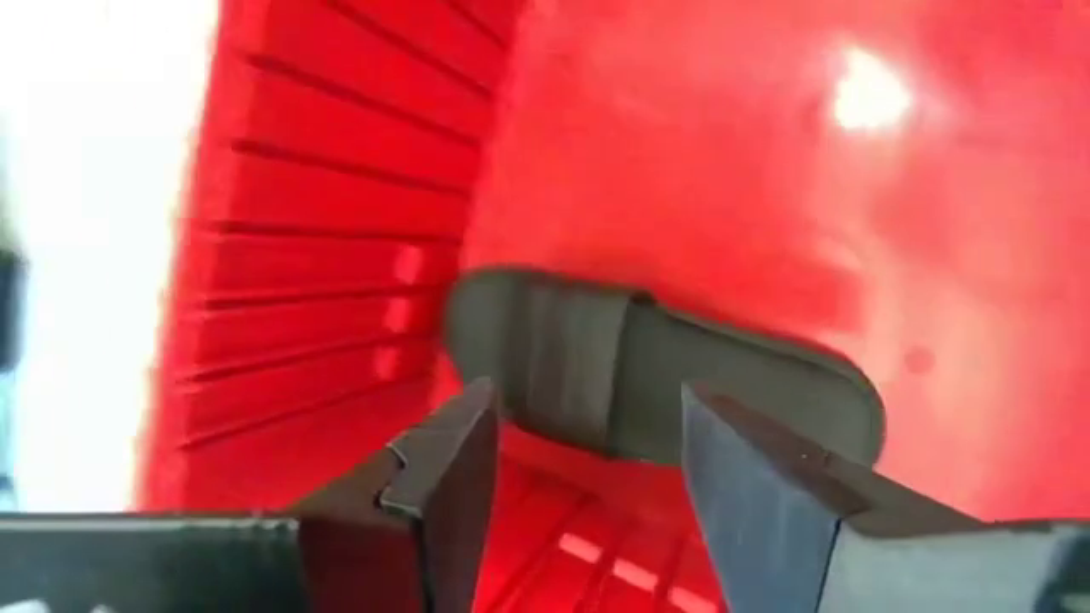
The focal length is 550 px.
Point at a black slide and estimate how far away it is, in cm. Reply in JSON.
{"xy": [588, 355], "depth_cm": 32.2}
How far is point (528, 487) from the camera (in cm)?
33.3
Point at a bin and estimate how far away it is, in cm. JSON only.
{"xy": [736, 155], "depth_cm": 30.9}
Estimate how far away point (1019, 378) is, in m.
0.271
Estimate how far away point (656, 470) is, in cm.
32.8
